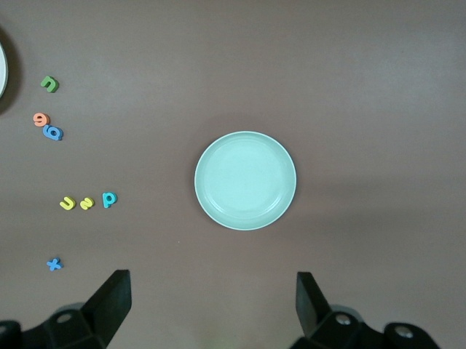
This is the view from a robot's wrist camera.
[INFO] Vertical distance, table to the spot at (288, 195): 0.017 m.
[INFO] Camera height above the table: 0.563 m.
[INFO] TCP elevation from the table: 0.413 m.
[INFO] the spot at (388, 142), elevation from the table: 0.000 m.
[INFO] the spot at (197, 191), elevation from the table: 0.022 m.
